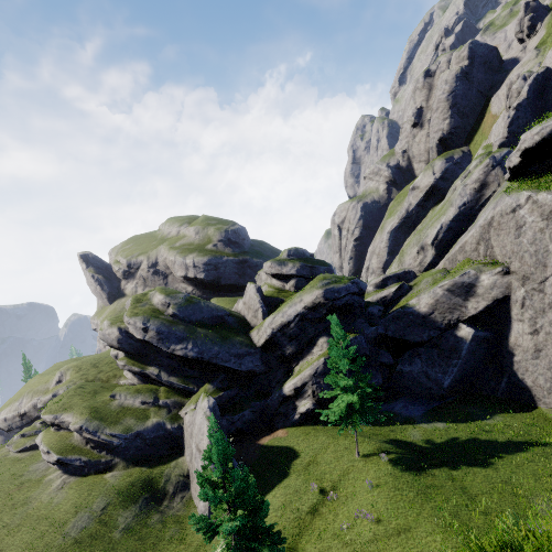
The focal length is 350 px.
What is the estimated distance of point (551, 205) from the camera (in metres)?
25.2

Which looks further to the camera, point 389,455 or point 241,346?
point 241,346

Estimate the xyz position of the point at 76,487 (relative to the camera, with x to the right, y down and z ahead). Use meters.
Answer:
(-16.75, 17.88, 29.04)

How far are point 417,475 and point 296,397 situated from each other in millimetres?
12908

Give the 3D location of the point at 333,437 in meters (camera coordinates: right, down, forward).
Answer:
(4.76, 13.49, 27.95)

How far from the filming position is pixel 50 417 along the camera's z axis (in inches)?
1353

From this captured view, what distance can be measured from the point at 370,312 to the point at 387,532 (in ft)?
60.0

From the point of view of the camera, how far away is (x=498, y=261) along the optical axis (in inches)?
1197

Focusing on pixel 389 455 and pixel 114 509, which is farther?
pixel 114 509

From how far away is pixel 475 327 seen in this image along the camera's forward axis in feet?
104

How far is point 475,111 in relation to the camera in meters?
66.4

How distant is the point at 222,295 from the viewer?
6230 cm

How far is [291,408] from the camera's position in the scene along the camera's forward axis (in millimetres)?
32645

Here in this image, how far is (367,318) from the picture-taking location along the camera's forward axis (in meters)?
32.7

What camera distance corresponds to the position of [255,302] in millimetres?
38259

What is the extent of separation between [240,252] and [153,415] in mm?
35386

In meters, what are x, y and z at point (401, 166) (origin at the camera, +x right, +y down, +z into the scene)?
(25.43, -21.66, 72.12)

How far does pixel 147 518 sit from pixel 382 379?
77.2ft

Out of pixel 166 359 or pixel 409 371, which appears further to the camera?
pixel 166 359

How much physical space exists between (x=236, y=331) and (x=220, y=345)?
295cm

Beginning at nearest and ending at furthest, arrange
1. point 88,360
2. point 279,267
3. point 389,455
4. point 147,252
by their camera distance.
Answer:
point 389,455 < point 279,267 < point 88,360 < point 147,252

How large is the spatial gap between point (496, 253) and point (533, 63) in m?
48.3

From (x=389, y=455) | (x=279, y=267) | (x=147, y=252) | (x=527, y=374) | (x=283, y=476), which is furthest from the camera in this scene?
(x=147, y=252)
